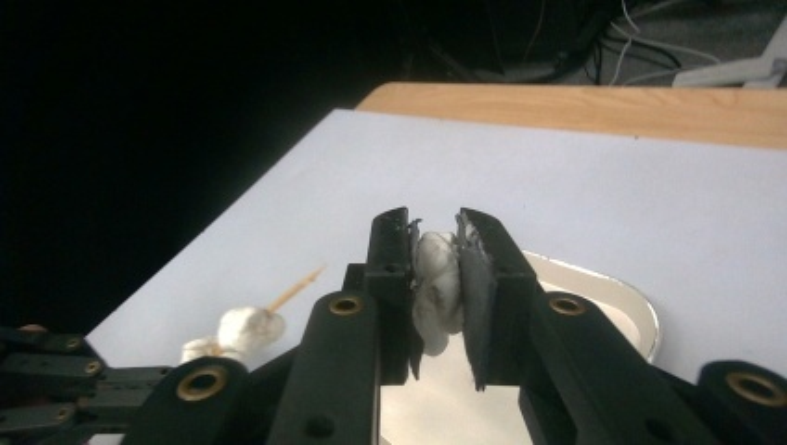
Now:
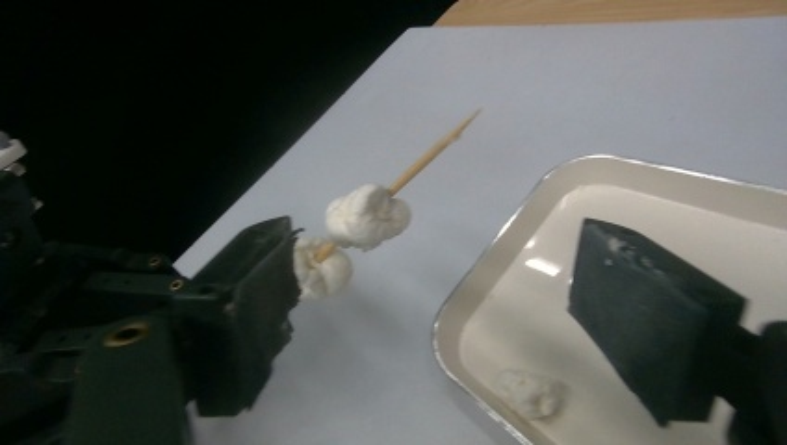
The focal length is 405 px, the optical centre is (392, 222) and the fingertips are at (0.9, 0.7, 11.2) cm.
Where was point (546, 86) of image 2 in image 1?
[440, 173]
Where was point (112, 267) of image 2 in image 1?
[30, 349]
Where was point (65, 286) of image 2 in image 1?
out of view
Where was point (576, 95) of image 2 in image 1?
[461, 182]
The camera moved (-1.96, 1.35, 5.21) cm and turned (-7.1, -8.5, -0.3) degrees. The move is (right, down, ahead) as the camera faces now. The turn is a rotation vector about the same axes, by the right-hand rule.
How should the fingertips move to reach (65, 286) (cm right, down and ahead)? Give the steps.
Match in image 1: out of view, so can't triangulate
Depth by eye ≈ 16.2 cm
Right of the camera = (x − centre x) × depth / focal length = (65 − 392) × 16.2 / 405 = -13.1 cm
Down from the camera = (y − centre y) × depth / focal length = (286 − 222) × 16.2 / 405 = 2.6 cm
From the fingertips = (right, down, depth) − fingertips = (-13.1, 2.6, 16.2) − (0.9, 0.7, 11.2) = (-14.0, 1.9, 5.0) cm
Between the fingers? no
